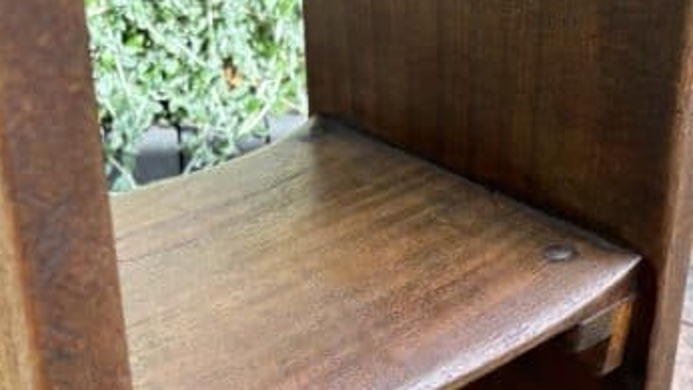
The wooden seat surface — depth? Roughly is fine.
818 mm
